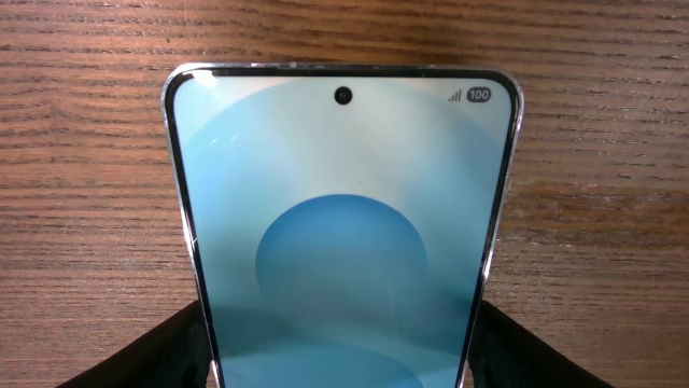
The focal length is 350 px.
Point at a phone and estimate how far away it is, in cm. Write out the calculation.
Pixel: (340, 161)
Edges: (183, 225), (496, 225)
Apparent size = 496 - 183 = 313 px
True size ≈ 6.7 cm
Distance = focal length · true size / apparent size = 350 · 6.7 / 313 = 7.5 cm
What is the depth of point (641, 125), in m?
0.080
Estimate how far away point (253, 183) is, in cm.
7.0
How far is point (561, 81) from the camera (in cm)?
7.5
